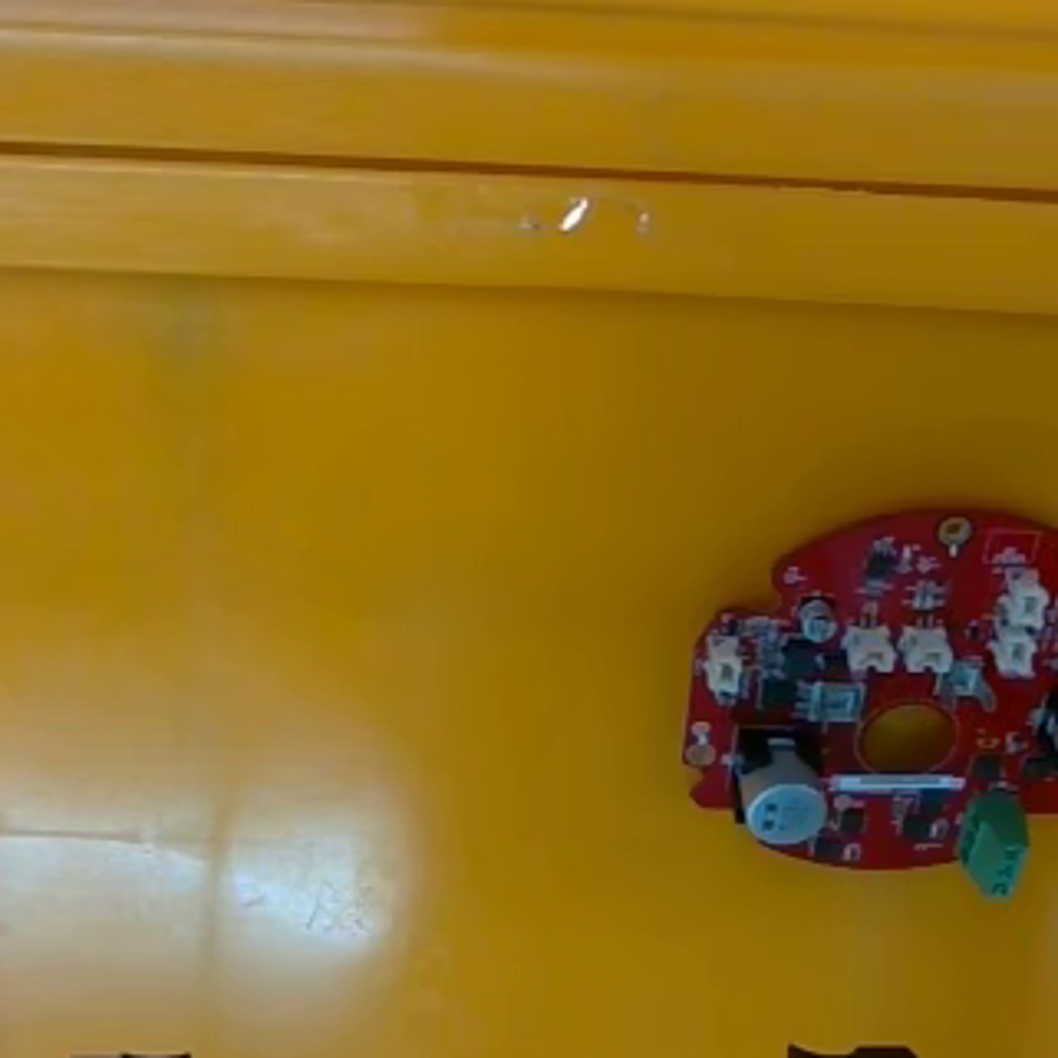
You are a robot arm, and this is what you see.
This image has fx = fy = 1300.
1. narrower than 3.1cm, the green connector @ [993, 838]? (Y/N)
Y
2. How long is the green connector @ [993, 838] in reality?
About 2.1cm.
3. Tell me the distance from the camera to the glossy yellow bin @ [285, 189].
That's 17.2cm.
